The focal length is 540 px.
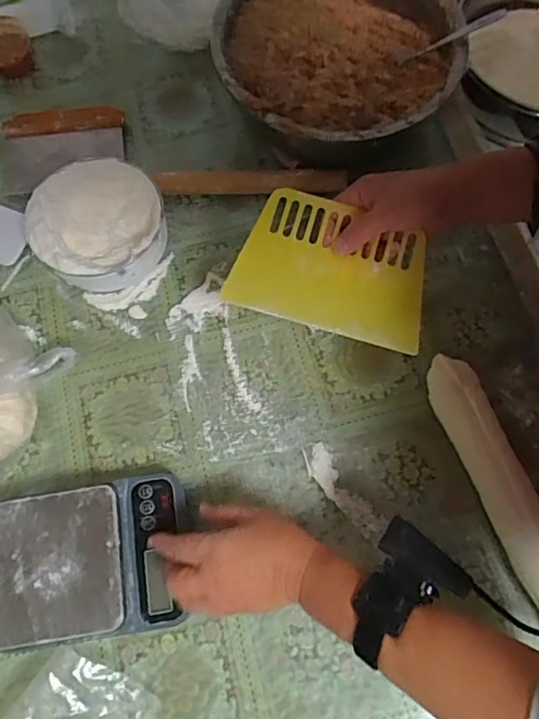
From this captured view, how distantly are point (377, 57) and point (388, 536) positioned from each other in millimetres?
518

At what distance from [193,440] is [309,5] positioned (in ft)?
1.654

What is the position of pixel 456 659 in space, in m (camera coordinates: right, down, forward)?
(0.116, 0.187, 0.336)

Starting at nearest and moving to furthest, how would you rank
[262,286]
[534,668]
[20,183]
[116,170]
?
[534,668] < [262,286] < [116,170] < [20,183]

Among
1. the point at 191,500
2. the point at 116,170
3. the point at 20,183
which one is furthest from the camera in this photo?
the point at 20,183

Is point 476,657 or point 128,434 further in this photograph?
point 128,434

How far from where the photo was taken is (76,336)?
58.6 cm

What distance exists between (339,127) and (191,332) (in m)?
0.263

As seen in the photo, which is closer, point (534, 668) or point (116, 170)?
point (534, 668)

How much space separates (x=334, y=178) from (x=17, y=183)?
378mm

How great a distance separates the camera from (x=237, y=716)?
473 millimetres

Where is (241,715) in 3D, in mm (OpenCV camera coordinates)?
(-25, 312, 473)

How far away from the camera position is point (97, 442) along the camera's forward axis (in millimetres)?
551

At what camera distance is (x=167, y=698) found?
0.476 metres

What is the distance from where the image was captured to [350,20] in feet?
2.064

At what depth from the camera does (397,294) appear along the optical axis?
0.464 metres

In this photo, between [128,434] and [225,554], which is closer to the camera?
[225,554]

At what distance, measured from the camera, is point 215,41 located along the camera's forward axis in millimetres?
568

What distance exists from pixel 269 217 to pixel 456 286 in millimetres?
234

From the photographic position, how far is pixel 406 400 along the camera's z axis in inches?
21.81

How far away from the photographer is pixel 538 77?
0.890 metres

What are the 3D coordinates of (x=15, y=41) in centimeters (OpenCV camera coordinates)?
(-32.6, -40.8, 69.2)

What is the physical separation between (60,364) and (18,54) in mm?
424
